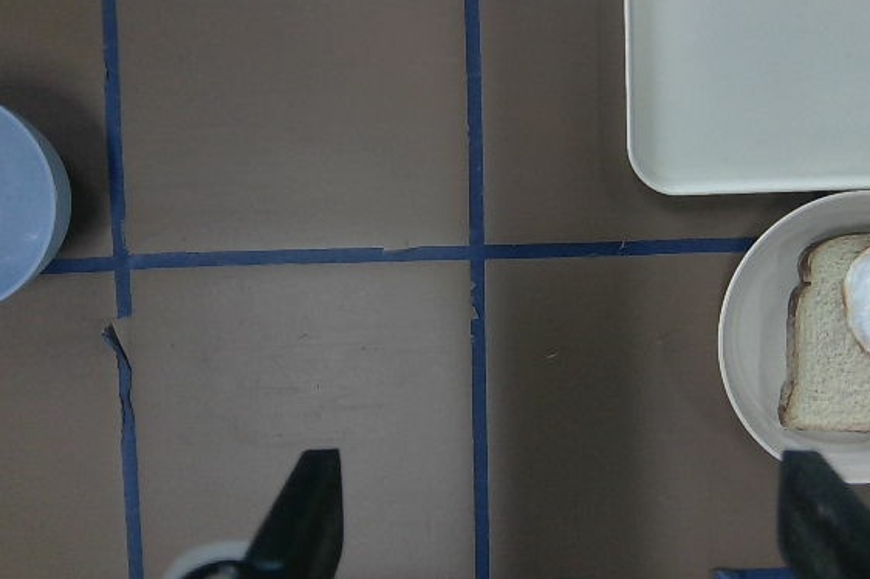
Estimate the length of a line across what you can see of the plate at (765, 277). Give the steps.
Actual span ≈ 19.6 cm
Opposite edges: (854, 192), (854, 482)
Apparent span = 482 - 192 = 290 px
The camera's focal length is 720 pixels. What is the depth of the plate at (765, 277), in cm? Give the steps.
Depth = focal length · actual span / apparent span = 720 · 19.6 / 290 = 48.7 cm
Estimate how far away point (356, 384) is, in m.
0.49
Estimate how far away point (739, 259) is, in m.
0.50
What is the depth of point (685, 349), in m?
0.50
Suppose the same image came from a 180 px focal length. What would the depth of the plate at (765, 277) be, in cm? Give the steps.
Depth = focal length · actual span / apparent span = 180 · 19.6 / 290 = 12.2 cm
